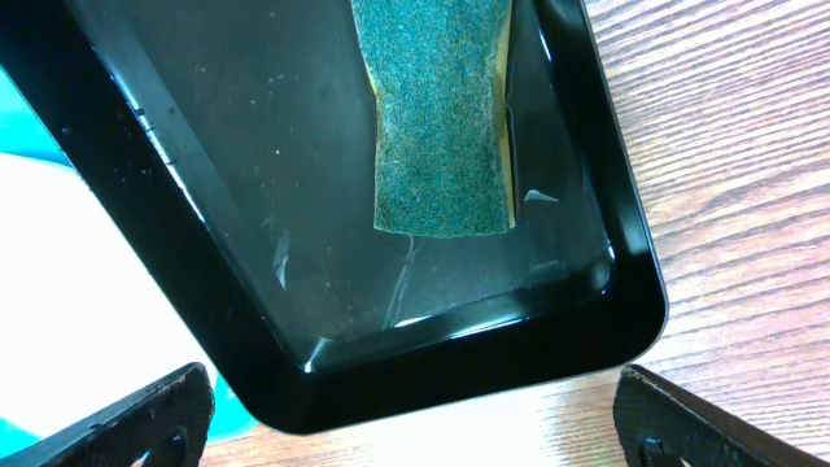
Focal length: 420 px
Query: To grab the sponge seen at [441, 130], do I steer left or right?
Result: Right
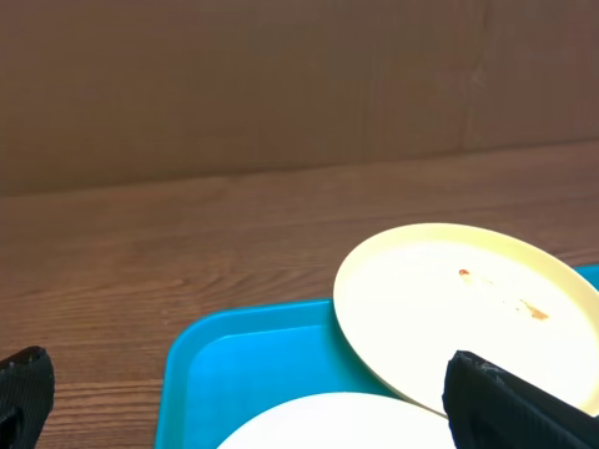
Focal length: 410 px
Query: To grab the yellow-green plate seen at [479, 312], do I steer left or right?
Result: Right
